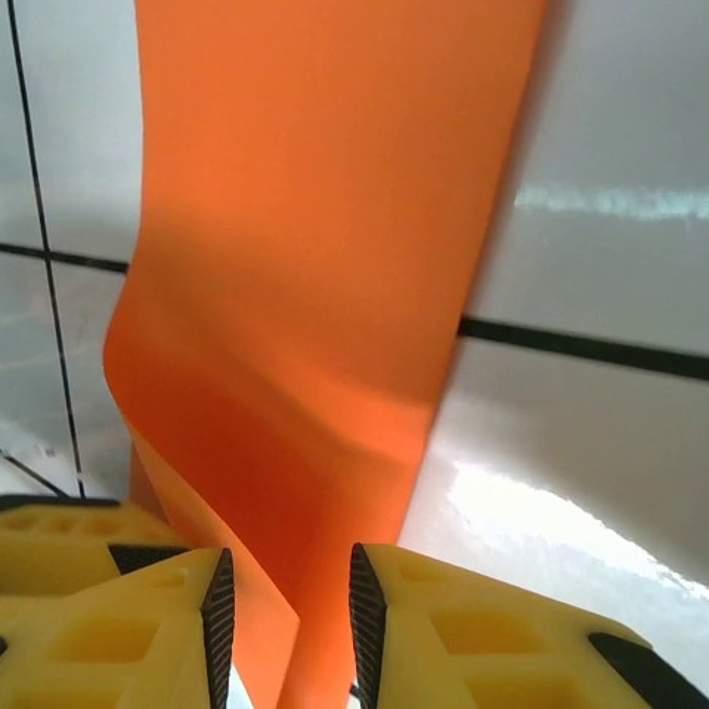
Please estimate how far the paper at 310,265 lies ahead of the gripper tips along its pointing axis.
5.0 cm

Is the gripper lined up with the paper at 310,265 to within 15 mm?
no

